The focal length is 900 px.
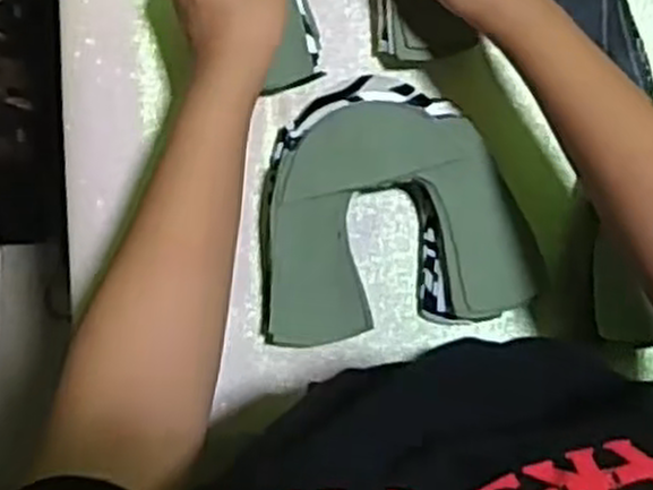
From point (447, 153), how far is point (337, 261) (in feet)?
0.322

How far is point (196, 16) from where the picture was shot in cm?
50.0

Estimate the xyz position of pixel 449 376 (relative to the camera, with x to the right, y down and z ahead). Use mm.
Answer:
(55, 57, 399)

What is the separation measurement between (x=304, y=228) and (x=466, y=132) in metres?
0.118

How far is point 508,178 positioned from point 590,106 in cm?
16.1

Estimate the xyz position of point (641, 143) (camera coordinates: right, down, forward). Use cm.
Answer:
(14.8, -4.8, 41.4)

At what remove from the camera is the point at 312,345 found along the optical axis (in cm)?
58.6

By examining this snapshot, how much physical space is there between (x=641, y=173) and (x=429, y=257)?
0.202 meters

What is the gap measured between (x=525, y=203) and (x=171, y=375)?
0.899 feet

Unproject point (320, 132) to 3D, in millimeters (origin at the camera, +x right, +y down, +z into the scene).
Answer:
(-3, -70, 555)

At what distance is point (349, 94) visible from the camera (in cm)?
59.0

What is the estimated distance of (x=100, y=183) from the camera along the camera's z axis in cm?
63.5

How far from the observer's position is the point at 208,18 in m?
0.494

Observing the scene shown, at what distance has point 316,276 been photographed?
574 millimetres

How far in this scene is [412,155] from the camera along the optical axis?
556 millimetres

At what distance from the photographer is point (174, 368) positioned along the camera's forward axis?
0.424m

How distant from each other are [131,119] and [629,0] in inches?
14.11

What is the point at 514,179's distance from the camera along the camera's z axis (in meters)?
0.593
